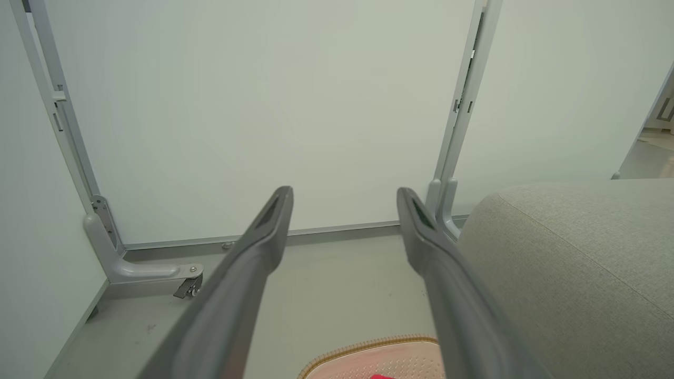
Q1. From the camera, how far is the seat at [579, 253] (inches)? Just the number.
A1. 16.1

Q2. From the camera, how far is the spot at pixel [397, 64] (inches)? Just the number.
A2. 25.6

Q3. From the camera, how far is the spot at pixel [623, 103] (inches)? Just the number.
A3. 35.3

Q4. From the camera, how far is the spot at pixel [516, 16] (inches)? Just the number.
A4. 26.2

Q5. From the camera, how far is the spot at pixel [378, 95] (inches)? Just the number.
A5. 26.5

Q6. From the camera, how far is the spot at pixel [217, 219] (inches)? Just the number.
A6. 27.8

